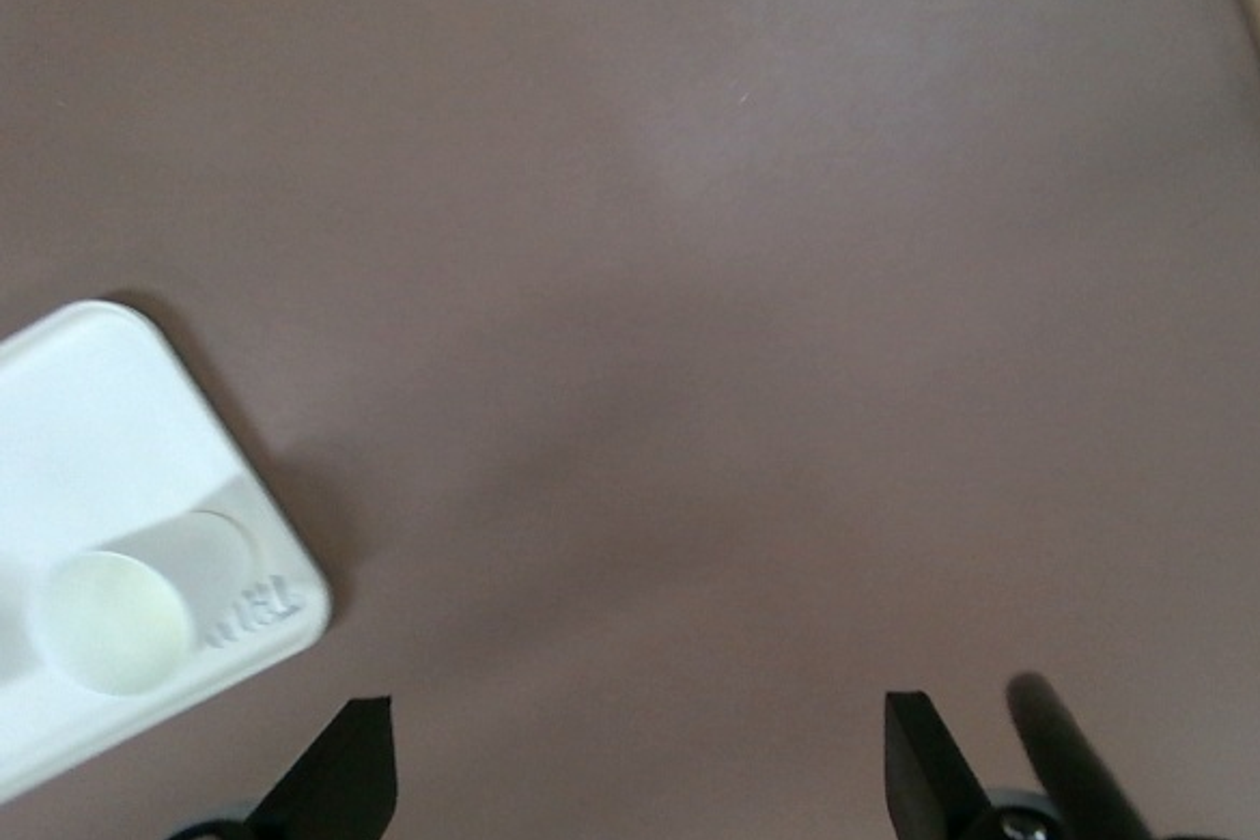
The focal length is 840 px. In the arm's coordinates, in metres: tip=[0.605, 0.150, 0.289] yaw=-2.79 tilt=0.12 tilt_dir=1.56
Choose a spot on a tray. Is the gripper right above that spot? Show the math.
Tray: pixel (87, 425)
Spot straight below the gripper: (691, 390)
Gap right in the picture ≈ -0.332 m
Gap up in the picture ≈ -0.016 m
Picture right, in the arm's axes = (cos(yaw), sin(yaw)) = (cos(-2.79), sin(-2.79)) = (-0.939, -0.344)
Picture up, in the arm's axes = (-sin(yaw), cos(yaw)) = (0.344, -0.939)
Move = gap right × picture right + gap up × picture up = -0.332 × (-0.939, -0.344) + (-0.016) × (0.344, -0.939) = (0.306, 0.129) m
Goal = tip + move = (0.605, 0.150) + (0.306, 0.129) = (0.911, 0.279) m
Distance to move = √(0.306² + 0.129²) = 0.332 m
Lined up (within 0.02 m)? 0.332 ≥ 0.02, so no
